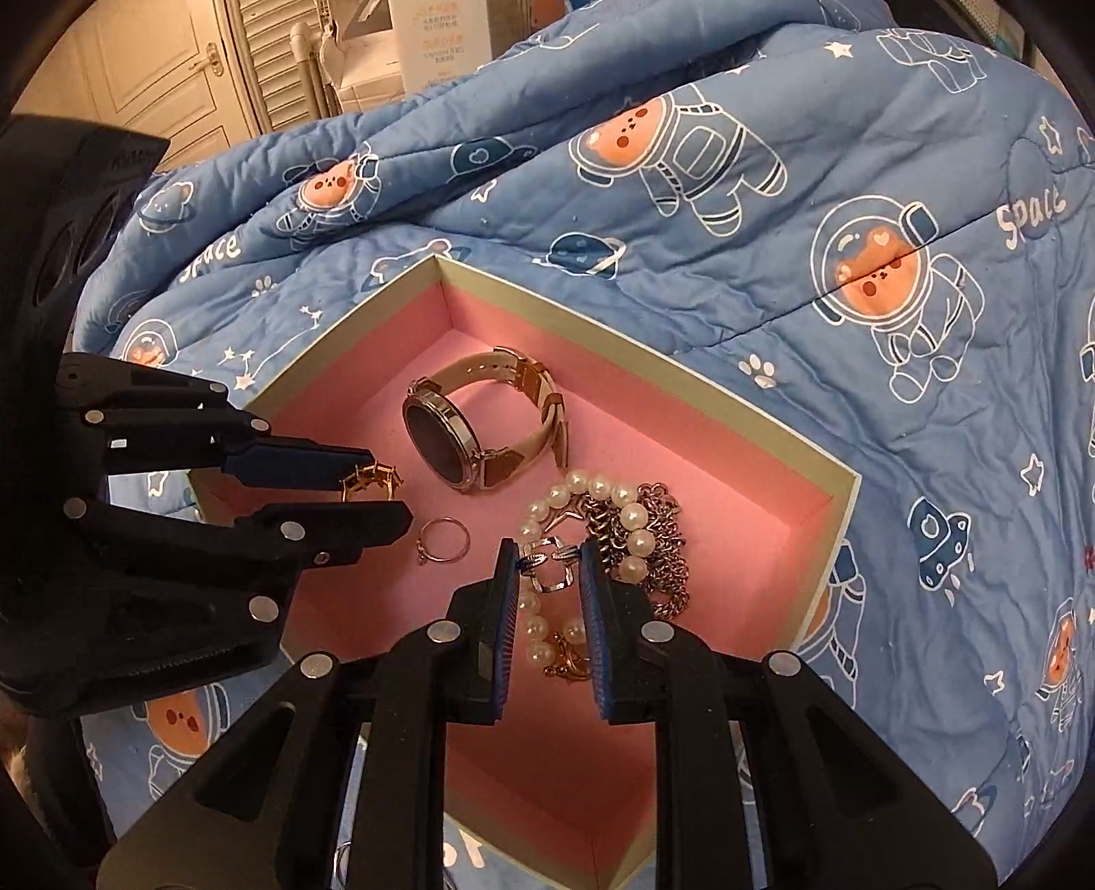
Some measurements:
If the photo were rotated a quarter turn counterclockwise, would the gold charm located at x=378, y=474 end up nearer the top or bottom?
Bottom.

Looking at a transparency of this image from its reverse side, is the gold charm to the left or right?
Right.

